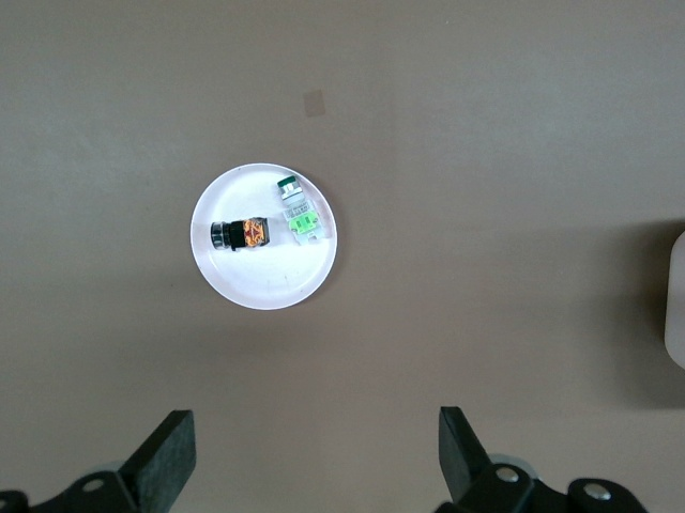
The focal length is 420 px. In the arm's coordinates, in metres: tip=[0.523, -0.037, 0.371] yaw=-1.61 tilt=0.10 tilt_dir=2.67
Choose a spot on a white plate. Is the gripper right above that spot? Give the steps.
White plate: at (270, 277)
Where the gripper would land: (350, 255)
Offset right in the image ≈ -0.107 m
Offset up in the image ≈ -0.026 m
Image right, in the arm's axes = (cos(yaw), sin(yaw)) = (cos(-1.61), sin(-1.61)) = (-0.039, -0.999)
Image up, in the arm's axes = (-sin(yaw), cos(yaw)) = (0.999, -0.039)
Move = offset right * image right + offset up * image up = -0.107 * (-0.039, -0.999) + (-0.026) * (0.999, -0.039) = (-0.022, 0.108) m
Target = tip + move = (0.523, -0.037) + (-0.022, 0.108) = (0.501, 0.071) m
Length of the move = sqrt((-0.022)^2 + 0.108^2) = 0.110 m
Lined up (within 0.02 m)? 0.110 >= 0.02, so no
